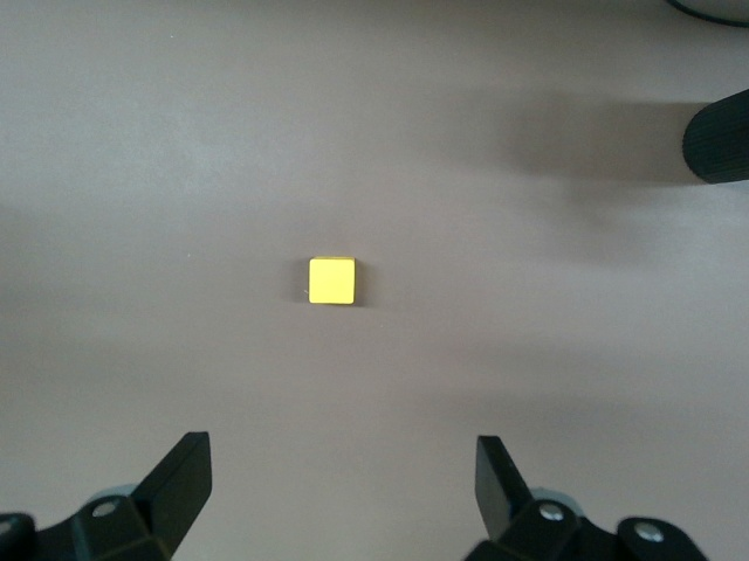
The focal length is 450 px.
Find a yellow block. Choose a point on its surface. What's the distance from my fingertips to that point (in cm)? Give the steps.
Where the fingertips would meet: at (347, 447), depth ~ 16.4 cm
Yellow block: at (331, 274), depth ~ 49.9 cm
Forward = object depth - fingertip depth = 49.9 - 16.4 = 33.5 cm
Right of the fingertips ~ -3.9 cm
Down from the fingertips ~ -6.9 cm
Total distance = sqrt(forward**2 + right**2 + down**2) = sqrt(33.5**2 + (-3.9)**2 + (-6.9)**2) = 34.4 cm
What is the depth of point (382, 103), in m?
0.53
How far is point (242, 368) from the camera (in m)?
0.56
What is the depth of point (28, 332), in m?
0.56
